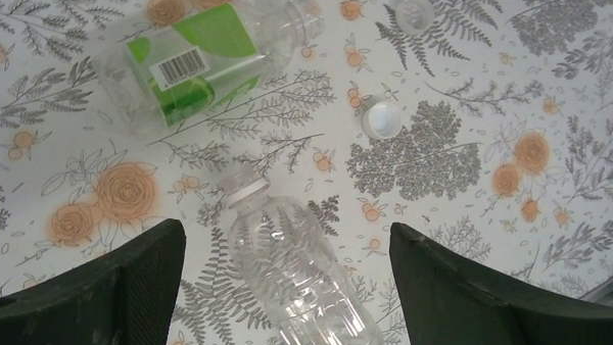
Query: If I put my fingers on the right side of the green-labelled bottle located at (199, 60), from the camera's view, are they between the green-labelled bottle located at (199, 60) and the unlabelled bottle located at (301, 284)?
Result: yes
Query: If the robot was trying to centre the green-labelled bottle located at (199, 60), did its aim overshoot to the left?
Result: no
